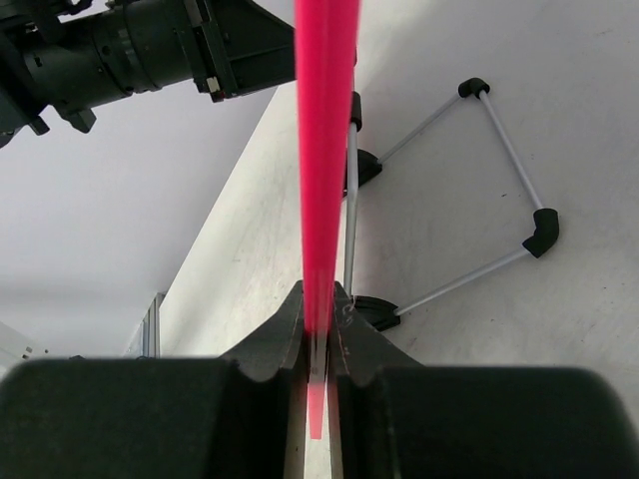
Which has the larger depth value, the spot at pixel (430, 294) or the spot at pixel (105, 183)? the spot at pixel (105, 183)
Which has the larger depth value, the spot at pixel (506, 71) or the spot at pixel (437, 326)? the spot at pixel (506, 71)
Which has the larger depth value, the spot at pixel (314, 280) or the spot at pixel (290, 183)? the spot at pixel (290, 183)
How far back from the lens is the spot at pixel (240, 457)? about 3.9 centimeters
